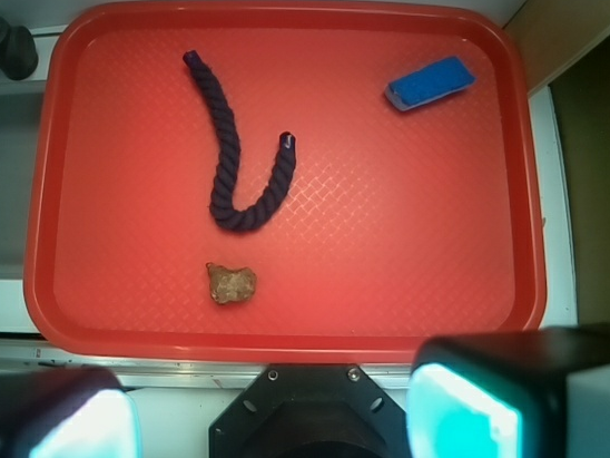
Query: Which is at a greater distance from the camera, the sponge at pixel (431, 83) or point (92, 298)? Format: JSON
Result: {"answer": "sponge at pixel (431, 83)"}
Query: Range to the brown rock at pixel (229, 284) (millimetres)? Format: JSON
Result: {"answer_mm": 269}
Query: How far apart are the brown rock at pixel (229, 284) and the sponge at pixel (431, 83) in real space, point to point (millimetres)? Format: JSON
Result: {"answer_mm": 234}
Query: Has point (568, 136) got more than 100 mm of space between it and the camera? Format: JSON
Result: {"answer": true}
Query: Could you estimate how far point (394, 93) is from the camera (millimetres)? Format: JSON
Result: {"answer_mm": 308}
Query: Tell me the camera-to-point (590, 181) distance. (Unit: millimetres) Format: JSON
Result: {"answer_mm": 303}
